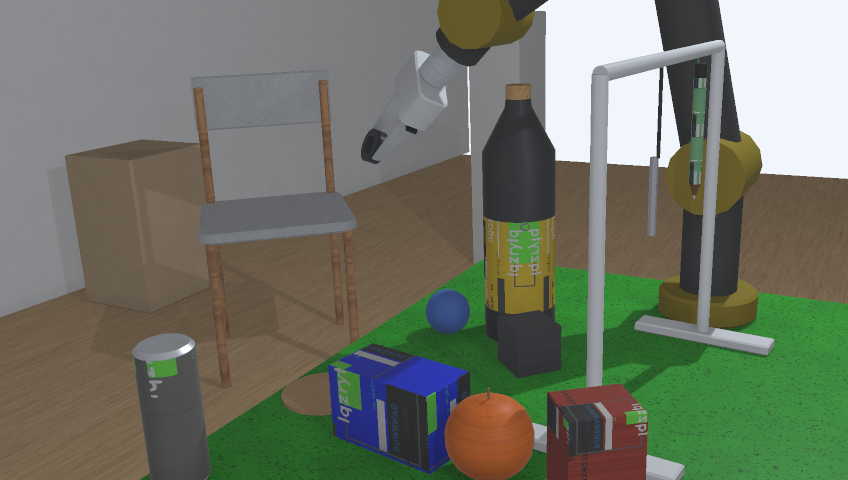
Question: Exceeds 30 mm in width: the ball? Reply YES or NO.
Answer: YES.

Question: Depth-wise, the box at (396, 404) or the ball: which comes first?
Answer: The box.

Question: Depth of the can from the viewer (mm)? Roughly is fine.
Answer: 722 mm.

